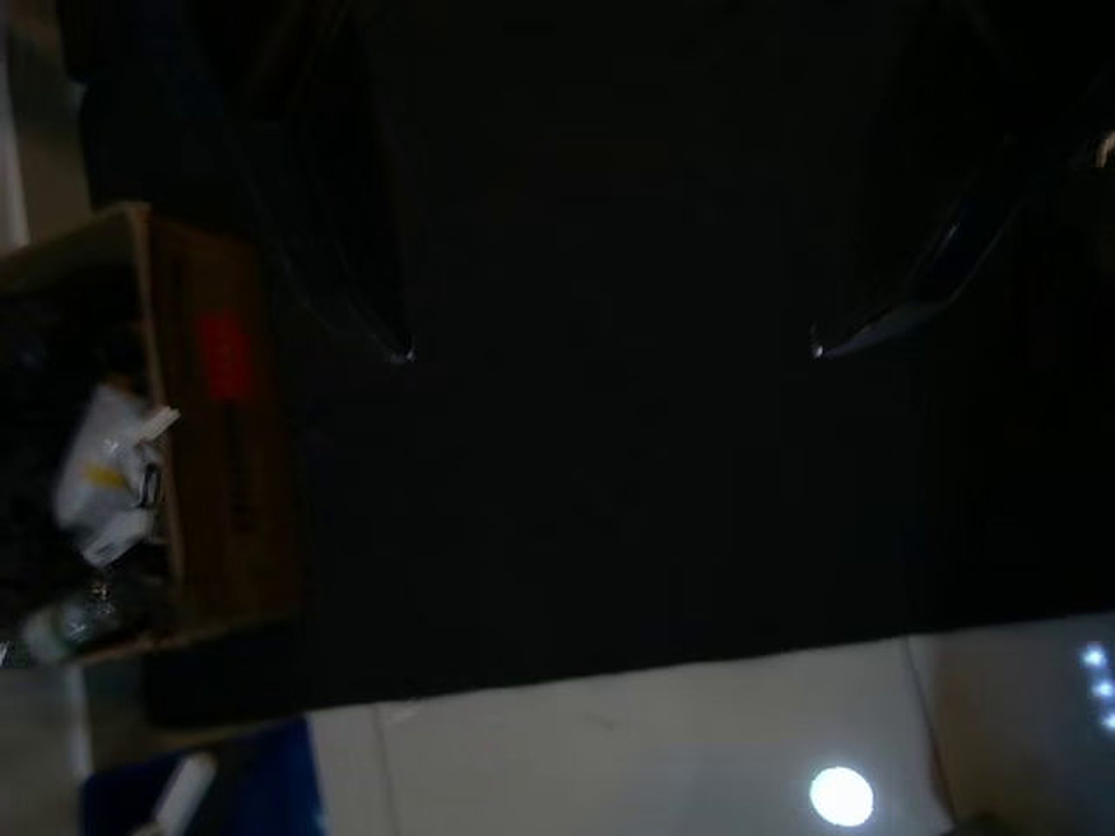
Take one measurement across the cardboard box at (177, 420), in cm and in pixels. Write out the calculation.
True size ≈ 35.0 cm
Opposite edges: (106, 211), (248, 626)
Size in the image = √((248 − 106)² + (626 − 211)²) = 439 px
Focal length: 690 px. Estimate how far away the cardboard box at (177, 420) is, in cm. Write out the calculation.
Depth = focal length × true size ÷ size in the image = 690 × 35.0 ÷ 439 = 55.0 cm
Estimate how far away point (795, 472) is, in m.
0.501
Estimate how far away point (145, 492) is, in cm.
52.6
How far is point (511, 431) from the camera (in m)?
0.567
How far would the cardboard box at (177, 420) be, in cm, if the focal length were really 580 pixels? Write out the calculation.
Depth = focal length × true size ÷ size in the image = 580 × 35.0 ÷ 439 = 46.2 cm
